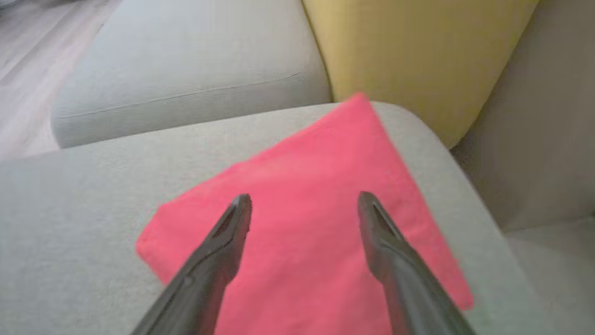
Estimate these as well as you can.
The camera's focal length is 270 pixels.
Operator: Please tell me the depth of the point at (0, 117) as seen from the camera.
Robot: around 1126 millimeters
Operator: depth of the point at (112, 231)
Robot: around 258 millimeters
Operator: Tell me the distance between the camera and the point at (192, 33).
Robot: around 568 millimeters
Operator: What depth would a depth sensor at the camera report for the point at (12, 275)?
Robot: around 235 millimeters
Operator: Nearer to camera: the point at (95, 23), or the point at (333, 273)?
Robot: the point at (333, 273)
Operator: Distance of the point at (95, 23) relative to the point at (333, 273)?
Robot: around 2190 millimeters
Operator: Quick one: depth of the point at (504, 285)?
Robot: around 209 millimeters
